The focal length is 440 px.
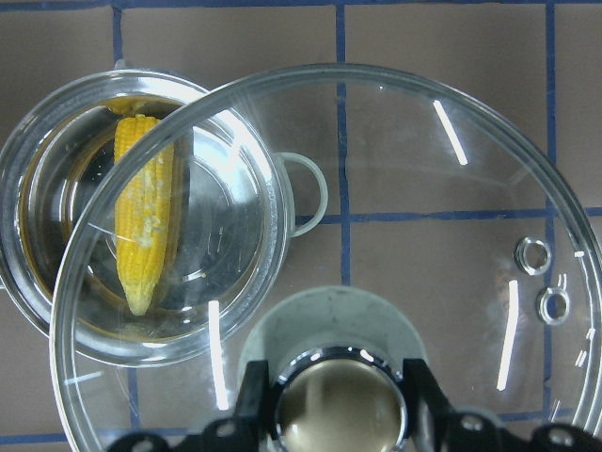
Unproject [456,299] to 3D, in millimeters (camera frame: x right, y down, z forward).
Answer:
(175, 84, 499)

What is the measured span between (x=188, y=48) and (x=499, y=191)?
36.9cm

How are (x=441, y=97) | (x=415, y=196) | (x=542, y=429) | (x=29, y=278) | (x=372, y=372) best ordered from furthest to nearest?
1. (x=415, y=196)
2. (x=29, y=278)
3. (x=441, y=97)
4. (x=372, y=372)
5. (x=542, y=429)

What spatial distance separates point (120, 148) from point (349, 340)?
0.314 metres

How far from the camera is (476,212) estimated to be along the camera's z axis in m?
0.494

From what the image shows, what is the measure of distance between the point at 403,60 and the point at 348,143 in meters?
0.109

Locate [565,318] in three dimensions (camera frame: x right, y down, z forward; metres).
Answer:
(0.296, 0.104, 0.492)

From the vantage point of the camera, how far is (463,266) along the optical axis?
49.7cm

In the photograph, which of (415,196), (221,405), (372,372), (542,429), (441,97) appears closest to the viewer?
(542,429)

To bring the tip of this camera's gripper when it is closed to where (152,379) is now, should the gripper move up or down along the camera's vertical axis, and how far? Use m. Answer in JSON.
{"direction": "down", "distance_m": 0.085}

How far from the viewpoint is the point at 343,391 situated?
0.136 meters

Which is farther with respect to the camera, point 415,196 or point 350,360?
point 415,196

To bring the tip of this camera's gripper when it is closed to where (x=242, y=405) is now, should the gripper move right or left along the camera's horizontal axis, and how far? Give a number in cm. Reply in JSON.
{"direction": "left", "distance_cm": 2.9}

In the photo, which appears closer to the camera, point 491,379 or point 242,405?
point 242,405

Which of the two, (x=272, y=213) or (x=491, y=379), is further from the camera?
(x=491, y=379)

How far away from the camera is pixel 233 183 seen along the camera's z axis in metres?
0.380

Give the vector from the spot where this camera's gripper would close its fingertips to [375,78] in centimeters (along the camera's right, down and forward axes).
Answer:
(1.9, -11.9, 2.3)

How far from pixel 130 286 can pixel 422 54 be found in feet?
1.263

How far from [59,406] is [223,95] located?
0.152 meters

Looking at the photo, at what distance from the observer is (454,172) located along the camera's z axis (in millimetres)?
485

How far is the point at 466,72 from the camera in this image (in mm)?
485

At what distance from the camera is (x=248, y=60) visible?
476 millimetres

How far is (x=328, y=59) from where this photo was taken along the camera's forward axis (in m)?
0.479

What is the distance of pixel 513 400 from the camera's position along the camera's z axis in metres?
0.510

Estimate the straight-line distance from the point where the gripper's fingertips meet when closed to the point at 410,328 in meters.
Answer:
0.035

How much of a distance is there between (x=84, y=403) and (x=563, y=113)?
53.3 centimetres

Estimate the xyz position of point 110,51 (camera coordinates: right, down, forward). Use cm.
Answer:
(-20.7, -18.8, 47.1)
